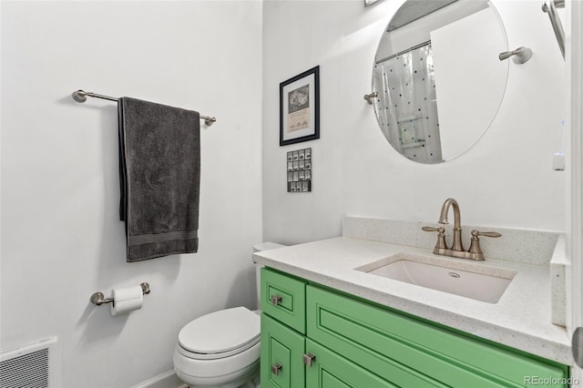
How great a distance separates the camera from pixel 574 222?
33 centimetres

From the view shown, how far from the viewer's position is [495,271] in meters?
0.81

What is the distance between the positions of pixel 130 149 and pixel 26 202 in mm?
444

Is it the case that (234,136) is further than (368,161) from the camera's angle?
Yes

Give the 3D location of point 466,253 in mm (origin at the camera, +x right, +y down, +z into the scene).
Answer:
(602, 205, 924)

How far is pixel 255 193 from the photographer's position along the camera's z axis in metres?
1.88

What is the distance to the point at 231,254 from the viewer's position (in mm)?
1747

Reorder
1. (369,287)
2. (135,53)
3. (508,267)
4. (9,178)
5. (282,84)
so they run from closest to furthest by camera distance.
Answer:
(369,287) → (508,267) → (9,178) → (135,53) → (282,84)

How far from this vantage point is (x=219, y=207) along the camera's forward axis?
170cm

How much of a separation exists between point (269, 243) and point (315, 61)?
3.74 feet

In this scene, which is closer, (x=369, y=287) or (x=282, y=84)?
(x=369, y=287)

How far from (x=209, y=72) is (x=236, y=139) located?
0.43 metres

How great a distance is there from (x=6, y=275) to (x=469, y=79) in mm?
1951

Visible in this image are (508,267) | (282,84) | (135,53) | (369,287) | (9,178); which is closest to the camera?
(369,287)

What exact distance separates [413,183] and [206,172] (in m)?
1.15

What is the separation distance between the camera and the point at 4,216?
1064 mm

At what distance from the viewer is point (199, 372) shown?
108 centimetres

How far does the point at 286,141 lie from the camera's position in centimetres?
172

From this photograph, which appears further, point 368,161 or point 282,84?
point 282,84

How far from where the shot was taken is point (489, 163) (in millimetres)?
959

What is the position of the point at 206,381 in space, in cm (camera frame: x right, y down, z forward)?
(-34, 75, 108)

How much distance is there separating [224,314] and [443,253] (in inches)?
43.3

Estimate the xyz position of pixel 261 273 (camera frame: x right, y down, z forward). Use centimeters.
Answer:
(-11, 30, 101)
